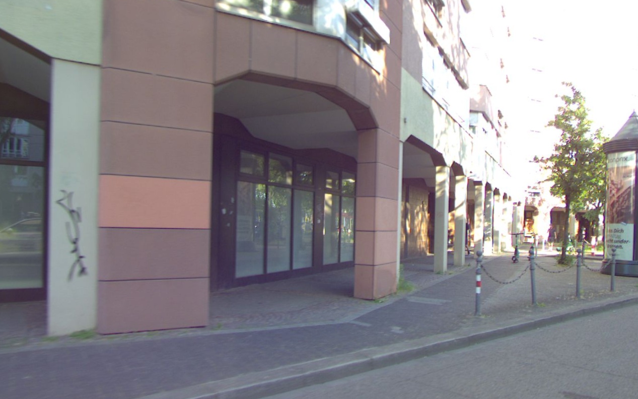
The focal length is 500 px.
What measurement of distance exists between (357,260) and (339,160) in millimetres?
5825

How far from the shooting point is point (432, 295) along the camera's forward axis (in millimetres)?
9961

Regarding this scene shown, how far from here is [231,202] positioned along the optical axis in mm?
9770

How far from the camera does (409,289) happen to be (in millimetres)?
10588

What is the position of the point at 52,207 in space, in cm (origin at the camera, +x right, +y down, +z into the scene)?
(-308, 9, 567)

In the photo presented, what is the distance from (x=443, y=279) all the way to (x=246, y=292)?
19.0 ft

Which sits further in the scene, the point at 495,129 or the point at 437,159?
the point at 495,129

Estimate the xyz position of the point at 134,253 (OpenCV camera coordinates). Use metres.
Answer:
(-2.24, 0.63, 5.97)

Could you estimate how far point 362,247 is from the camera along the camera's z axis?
30.7 ft

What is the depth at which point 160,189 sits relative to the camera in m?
6.17

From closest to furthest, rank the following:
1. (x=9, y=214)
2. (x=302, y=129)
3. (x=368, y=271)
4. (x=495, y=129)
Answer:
(x=9, y=214), (x=368, y=271), (x=302, y=129), (x=495, y=129)

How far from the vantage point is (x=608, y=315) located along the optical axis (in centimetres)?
952

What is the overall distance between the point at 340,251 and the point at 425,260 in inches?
210

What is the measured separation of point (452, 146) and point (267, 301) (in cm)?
932

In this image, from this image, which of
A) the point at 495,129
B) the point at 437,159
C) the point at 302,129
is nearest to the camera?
the point at 302,129

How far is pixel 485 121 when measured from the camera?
900 inches

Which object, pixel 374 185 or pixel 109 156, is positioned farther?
pixel 374 185

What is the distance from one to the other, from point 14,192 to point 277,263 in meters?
5.58

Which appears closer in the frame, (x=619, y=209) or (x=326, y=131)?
(x=326, y=131)

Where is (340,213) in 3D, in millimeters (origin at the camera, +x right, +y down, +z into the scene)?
(633, 392, 14679)

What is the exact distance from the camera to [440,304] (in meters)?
8.90

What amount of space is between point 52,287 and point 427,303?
6.22 meters

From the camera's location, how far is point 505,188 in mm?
28950
